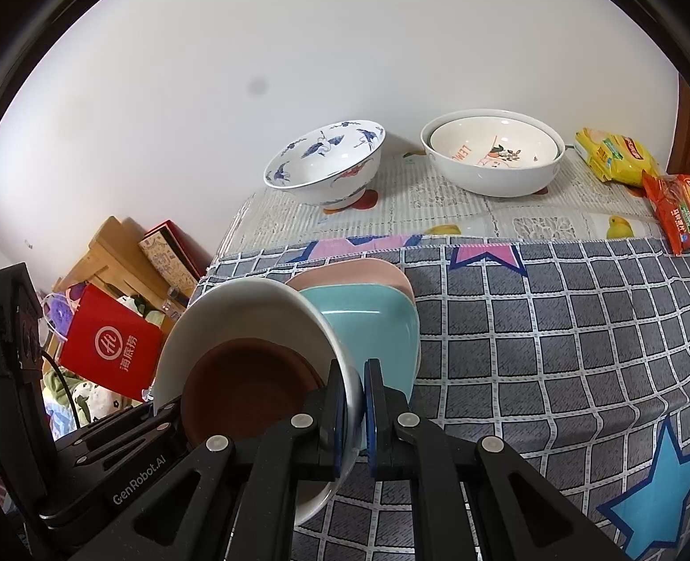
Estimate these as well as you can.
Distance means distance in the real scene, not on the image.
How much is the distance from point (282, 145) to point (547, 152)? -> 43.2 cm
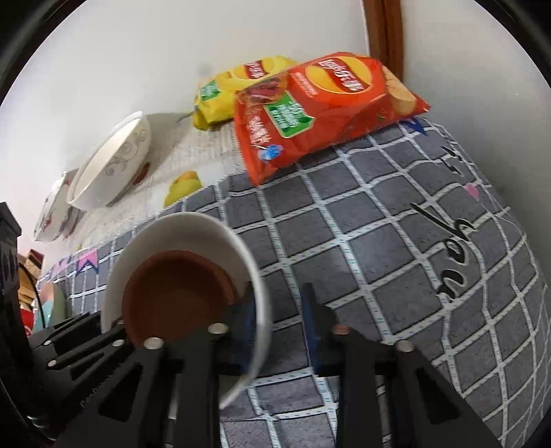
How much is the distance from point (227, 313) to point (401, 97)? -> 23.0 cm
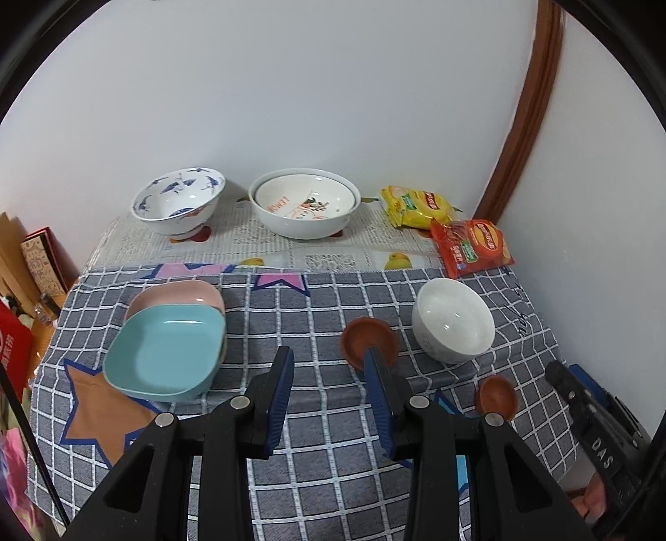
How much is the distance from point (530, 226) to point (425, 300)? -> 47.2 cm
